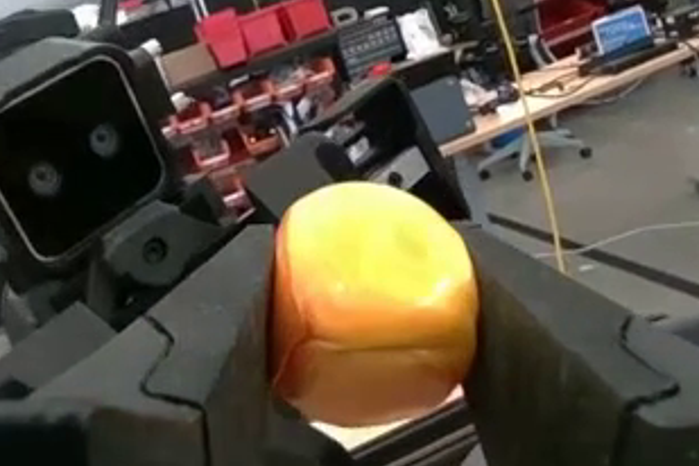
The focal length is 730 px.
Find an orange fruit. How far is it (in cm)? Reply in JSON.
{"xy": [376, 299], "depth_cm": 8.3}
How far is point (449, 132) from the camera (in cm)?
229.9
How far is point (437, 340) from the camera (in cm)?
8.3
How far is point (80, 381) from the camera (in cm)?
6.2
